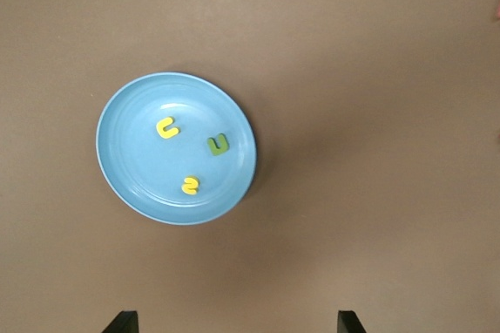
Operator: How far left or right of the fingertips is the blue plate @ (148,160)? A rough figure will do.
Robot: left 5 in
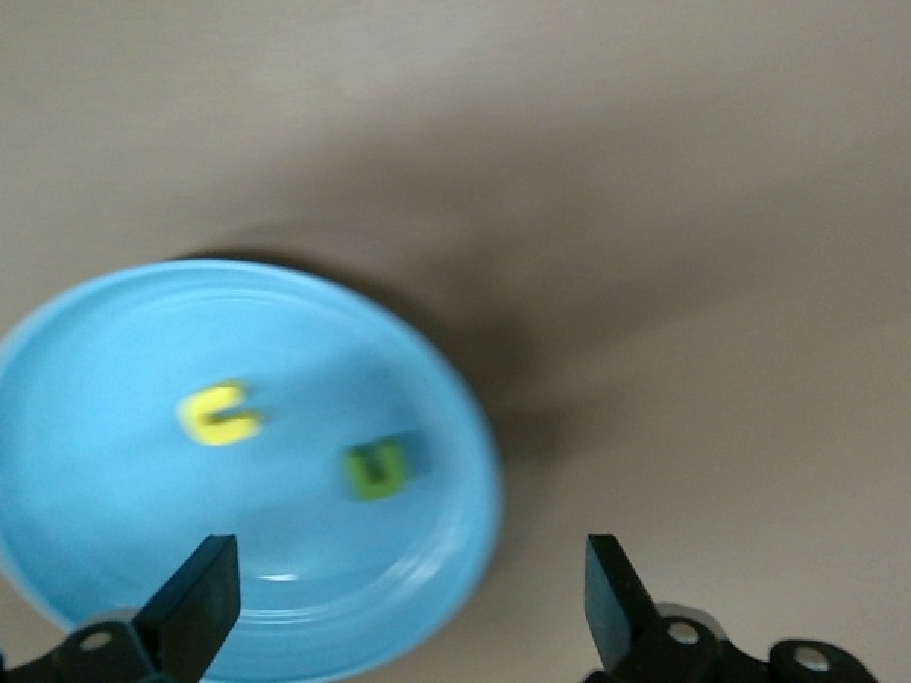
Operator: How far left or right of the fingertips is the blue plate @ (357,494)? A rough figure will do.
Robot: left 1 in
